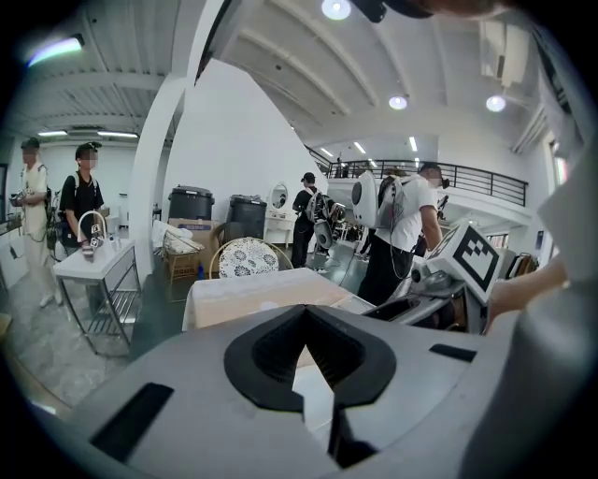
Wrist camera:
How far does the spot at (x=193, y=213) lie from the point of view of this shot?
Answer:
1.46 m
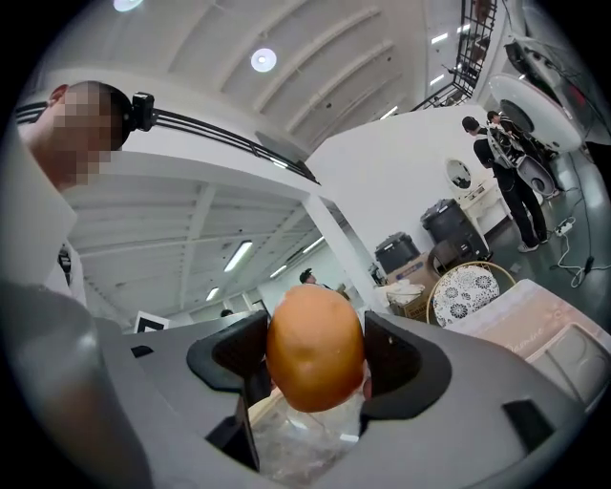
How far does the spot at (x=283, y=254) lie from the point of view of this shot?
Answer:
4.89 m
